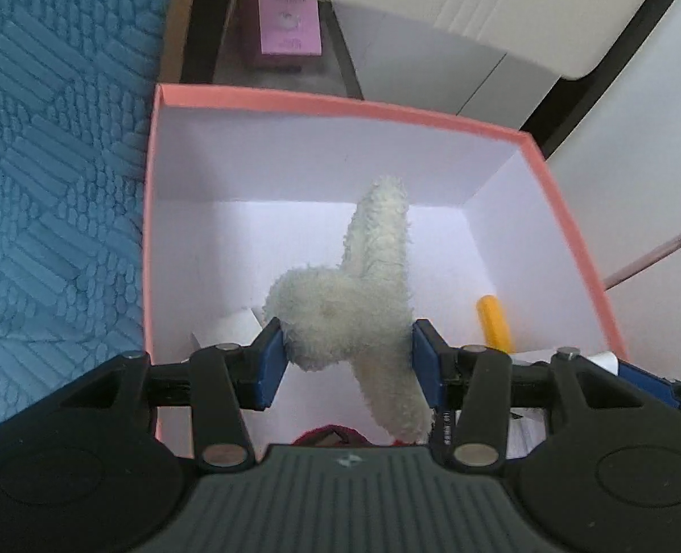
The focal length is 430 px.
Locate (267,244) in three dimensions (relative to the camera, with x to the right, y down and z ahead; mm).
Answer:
(-46, -20, 270)

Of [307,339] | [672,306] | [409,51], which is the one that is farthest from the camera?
[409,51]

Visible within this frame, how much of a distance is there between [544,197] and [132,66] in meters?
0.287

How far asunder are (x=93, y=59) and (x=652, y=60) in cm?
49.3

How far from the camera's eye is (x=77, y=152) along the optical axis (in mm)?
271

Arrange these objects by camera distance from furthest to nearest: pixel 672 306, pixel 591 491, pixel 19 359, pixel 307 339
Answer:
pixel 672 306 > pixel 19 359 > pixel 307 339 > pixel 591 491

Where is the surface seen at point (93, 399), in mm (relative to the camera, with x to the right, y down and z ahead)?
(-54, 28, 81)

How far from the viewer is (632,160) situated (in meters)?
0.359

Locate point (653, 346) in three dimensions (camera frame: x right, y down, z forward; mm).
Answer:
(321, 82, 357)

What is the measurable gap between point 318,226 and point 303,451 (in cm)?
23.1

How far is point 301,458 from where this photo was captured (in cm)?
6.4

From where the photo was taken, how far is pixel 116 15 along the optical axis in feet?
0.620

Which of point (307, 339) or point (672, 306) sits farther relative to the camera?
point (672, 306)

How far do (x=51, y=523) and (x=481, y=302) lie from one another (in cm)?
30.1

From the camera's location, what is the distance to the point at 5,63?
0.624ft

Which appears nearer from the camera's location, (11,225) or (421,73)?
(11,225)

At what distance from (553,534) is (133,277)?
306 millimetres

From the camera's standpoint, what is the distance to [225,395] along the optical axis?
8.3cm

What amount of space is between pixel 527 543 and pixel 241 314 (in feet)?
0.708

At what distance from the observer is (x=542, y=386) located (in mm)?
91

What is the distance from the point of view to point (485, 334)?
301 millimetres

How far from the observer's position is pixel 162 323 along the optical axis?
0.728 feet

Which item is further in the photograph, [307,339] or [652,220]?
[652,220]
